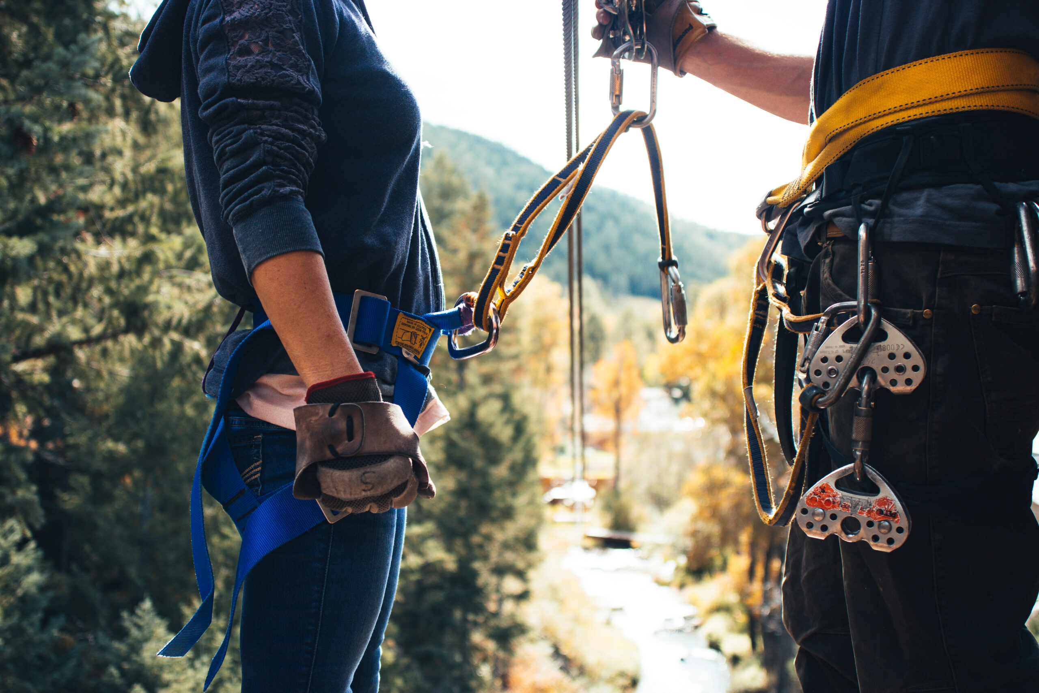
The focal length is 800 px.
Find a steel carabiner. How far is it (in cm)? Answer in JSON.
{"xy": [620, 83], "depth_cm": 86.7}
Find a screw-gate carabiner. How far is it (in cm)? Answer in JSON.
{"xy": [849, 370], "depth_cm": 62.8}
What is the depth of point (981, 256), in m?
0.610
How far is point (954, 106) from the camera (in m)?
0.628
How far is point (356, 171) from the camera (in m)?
0.656
